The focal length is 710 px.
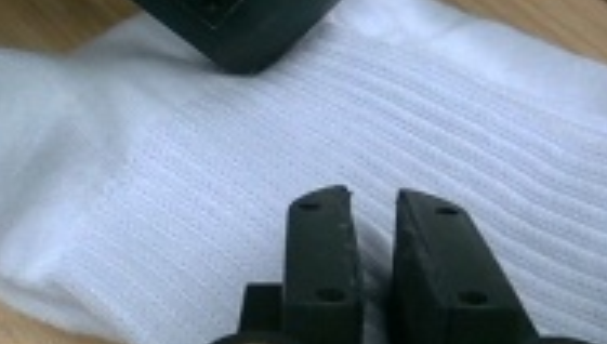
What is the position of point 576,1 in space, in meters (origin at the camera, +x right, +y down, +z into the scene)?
(0.061, -0.038, 0.159)

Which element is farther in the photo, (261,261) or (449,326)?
(261,261)

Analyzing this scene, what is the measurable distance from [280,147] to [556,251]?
5.4 cm

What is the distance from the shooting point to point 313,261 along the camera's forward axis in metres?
0.083

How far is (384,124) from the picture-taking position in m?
0.140

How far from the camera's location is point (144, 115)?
0.458 ft

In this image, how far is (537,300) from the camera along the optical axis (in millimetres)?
112

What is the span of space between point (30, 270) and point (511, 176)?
8.7 centimetres

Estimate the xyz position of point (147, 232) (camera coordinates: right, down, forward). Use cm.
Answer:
(-2.6, 1.0, 12.0)

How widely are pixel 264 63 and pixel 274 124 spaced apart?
13 mm

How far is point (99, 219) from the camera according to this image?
0.388 feet

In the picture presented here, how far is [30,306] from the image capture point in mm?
120

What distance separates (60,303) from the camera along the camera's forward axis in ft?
0.385

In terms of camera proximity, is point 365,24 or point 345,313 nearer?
point 345,313

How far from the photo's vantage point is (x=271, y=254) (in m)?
0.117

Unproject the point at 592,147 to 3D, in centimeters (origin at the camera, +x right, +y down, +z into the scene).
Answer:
(5.4, -0.4, 13.2)

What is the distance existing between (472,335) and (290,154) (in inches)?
2.69

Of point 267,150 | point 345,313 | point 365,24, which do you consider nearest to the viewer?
point 345,313

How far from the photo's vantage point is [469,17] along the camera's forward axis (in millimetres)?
147

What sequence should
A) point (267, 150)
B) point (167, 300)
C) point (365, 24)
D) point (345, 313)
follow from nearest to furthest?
1. point (345, 313)
2. point (167, 300)
3. point (267, 150)
4. point (365, 24)
